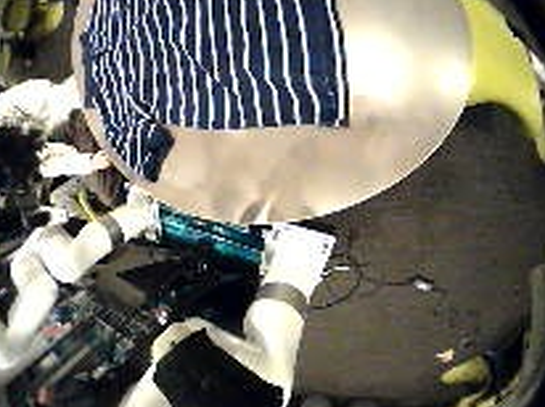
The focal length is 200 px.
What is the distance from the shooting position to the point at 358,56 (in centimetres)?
23.4

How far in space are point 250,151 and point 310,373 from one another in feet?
8.179

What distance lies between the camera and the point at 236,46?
24.5 cm

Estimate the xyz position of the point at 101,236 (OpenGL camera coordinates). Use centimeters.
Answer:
(-39.7, -7.6, -35.4)

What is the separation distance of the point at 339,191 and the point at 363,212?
85.7 centimetres

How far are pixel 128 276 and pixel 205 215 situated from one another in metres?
0.275

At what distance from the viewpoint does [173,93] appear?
0.302 metres

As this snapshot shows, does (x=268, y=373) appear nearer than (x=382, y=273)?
Yes

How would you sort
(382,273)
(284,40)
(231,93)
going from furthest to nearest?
(382,273) → (231,93) → (284,40)

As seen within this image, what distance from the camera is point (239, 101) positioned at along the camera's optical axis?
29.0 cm

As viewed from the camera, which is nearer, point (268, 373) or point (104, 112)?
point (268, 373)

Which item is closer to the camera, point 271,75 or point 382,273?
point 271,75

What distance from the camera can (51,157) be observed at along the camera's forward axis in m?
0.598

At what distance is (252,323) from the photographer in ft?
0.874

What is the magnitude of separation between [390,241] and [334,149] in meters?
1.017

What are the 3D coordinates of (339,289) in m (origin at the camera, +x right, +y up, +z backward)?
(0.475, -0.560, -1.289)

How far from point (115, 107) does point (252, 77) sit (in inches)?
12.92

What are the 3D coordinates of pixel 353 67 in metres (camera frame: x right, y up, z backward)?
(0.119, 0.181, -0.242)

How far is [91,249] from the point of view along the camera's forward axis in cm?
32.2

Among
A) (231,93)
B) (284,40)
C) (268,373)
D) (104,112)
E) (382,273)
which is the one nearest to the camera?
(268,373)

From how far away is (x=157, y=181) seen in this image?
15.66 inches

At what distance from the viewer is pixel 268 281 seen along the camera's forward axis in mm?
344

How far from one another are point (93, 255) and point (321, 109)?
539 millimetres
